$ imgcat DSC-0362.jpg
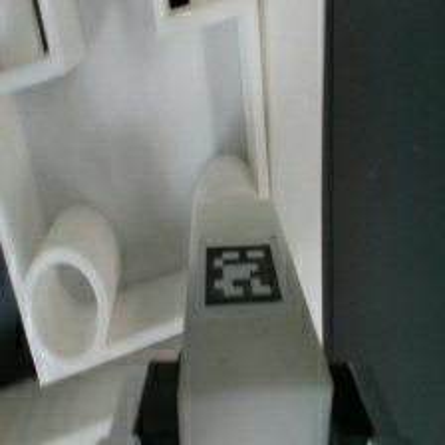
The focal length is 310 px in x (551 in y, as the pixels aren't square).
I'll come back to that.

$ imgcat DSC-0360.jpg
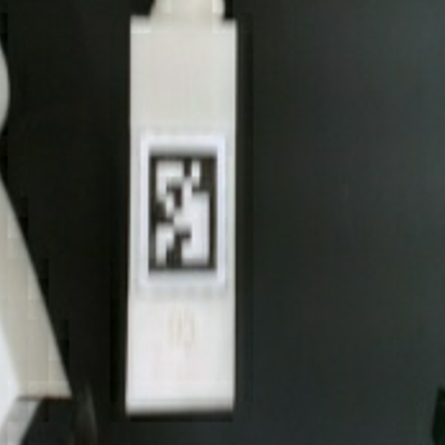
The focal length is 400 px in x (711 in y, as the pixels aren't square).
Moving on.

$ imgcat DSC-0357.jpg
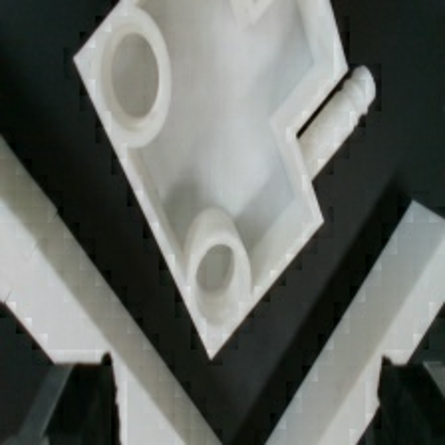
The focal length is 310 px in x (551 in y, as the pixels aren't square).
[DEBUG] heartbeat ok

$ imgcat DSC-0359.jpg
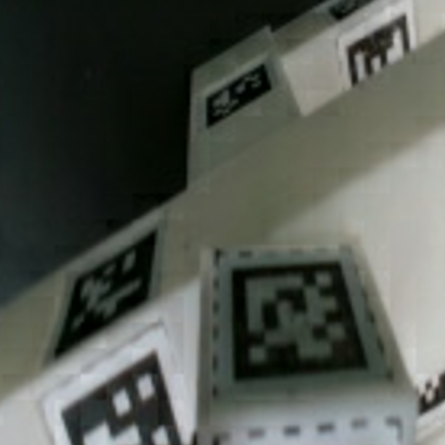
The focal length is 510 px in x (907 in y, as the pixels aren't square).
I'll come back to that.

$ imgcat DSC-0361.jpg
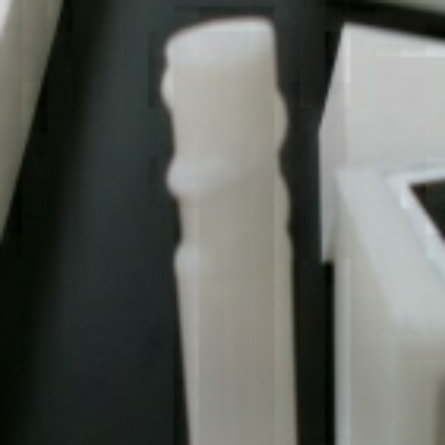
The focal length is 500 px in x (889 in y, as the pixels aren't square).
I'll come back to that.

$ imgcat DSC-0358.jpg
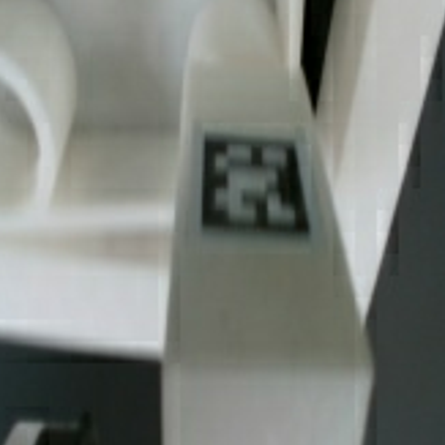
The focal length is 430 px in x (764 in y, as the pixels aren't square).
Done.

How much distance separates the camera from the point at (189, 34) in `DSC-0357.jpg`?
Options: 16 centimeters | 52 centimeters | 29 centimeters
16 centimeters

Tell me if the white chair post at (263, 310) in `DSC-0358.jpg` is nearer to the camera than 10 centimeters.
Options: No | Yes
Yes

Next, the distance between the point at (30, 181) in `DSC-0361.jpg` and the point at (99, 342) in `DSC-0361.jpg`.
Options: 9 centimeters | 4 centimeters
4 centimeters

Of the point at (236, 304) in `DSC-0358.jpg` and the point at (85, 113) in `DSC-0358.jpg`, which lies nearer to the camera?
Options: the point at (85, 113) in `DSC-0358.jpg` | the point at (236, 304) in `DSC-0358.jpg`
the point at (236, 304) in `DSC-0358.jpg`

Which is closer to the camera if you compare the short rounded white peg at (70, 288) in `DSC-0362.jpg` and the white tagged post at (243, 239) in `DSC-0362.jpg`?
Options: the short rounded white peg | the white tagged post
the white tagged post

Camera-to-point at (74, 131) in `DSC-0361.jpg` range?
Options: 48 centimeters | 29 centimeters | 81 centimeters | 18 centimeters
18 centimeters

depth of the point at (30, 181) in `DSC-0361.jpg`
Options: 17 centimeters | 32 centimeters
17 centimeters

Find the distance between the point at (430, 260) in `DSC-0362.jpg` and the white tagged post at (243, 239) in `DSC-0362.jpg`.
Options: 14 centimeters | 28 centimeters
14 centimeters

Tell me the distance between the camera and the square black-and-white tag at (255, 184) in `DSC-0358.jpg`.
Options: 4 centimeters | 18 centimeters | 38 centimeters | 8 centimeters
8 centimeters

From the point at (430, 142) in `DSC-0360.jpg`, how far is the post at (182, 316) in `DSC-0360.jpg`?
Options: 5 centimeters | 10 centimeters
10 centimeters

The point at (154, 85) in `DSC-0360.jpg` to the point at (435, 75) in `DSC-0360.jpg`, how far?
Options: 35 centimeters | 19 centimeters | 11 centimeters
11 centimeters

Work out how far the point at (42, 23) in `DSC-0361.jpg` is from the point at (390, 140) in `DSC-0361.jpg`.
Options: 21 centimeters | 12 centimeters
12 centimeters

